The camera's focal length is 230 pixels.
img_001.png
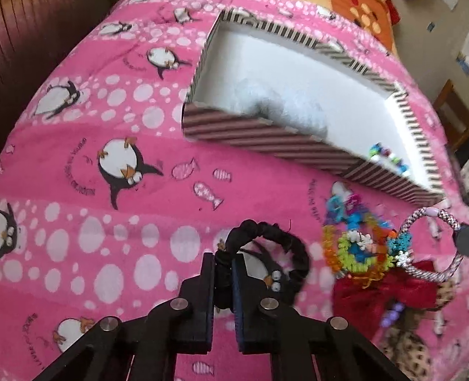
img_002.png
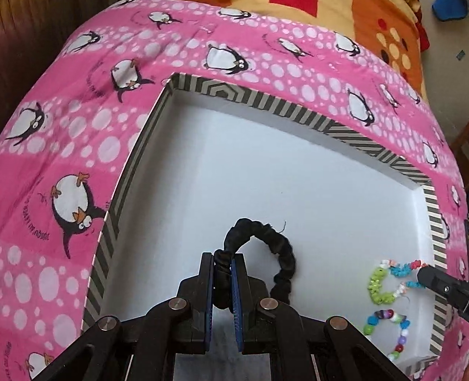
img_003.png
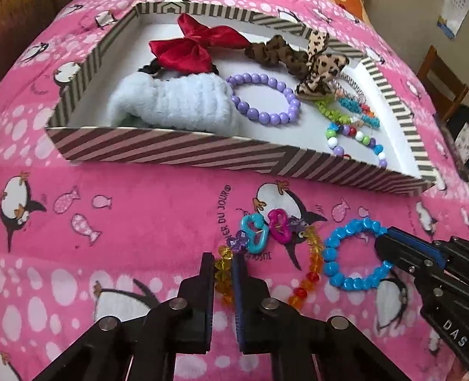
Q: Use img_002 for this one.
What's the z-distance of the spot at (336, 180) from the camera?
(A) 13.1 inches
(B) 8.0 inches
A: B
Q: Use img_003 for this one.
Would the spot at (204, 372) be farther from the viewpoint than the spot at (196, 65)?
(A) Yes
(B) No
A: B
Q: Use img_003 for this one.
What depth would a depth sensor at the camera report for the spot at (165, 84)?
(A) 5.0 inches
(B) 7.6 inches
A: A
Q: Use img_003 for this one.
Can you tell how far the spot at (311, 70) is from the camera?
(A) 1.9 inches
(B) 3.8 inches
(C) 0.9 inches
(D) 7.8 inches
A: D
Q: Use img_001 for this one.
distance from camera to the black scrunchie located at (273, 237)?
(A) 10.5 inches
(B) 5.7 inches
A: B
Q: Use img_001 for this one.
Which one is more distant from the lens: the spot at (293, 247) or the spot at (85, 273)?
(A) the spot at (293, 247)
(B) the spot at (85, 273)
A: A
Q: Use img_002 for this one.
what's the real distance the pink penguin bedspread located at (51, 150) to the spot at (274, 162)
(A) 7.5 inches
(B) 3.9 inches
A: A
